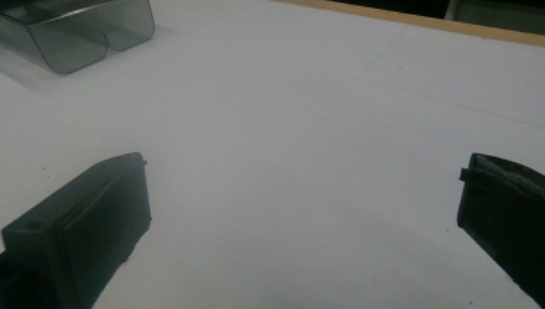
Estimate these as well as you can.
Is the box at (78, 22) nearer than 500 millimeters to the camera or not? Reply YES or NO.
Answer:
YES
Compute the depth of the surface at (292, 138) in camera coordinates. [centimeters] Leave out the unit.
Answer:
22.1
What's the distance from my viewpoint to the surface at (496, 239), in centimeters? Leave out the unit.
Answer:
7.5
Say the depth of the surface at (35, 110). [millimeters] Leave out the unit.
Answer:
256
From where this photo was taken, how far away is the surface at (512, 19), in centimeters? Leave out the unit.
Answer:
137.7
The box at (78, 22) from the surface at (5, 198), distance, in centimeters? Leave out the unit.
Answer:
18.3
